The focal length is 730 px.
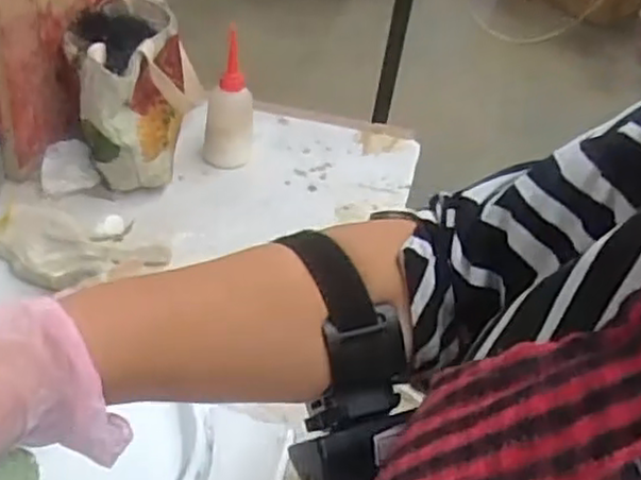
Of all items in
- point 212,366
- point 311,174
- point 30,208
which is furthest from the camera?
point 311,174

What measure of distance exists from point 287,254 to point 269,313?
3.1 cm

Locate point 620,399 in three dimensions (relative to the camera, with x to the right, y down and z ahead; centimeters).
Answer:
(7.7, 4.1, 20.6)

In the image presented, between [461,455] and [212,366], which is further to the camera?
[212,366]

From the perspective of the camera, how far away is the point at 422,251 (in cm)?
34.2

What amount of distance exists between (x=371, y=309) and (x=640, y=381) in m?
0.144

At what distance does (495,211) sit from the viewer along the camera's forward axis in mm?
322

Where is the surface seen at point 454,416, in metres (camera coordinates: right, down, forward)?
(0.043, 0.059, 0.257)

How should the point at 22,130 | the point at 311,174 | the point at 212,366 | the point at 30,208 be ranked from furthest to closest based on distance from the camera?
the point at 311,174, the point at 22,130, the point at 30,208, the point at 212,366

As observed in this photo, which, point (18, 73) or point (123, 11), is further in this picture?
point (123, 11)

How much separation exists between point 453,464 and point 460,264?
11.2 cm

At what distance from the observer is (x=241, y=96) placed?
880 mm

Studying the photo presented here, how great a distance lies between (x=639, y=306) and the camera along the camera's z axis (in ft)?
0.707

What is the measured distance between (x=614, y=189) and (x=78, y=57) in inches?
25.67

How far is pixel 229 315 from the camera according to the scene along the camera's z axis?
1.014 ft

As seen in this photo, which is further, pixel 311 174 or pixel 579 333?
pixel 311 174

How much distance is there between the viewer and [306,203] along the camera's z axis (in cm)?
89.5

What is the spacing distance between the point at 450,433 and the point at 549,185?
0.360ft

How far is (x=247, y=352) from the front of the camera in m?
0.314

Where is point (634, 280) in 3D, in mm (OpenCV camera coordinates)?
(91, 11, 232)

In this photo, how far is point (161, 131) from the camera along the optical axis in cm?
85.5

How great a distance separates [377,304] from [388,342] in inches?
0.68
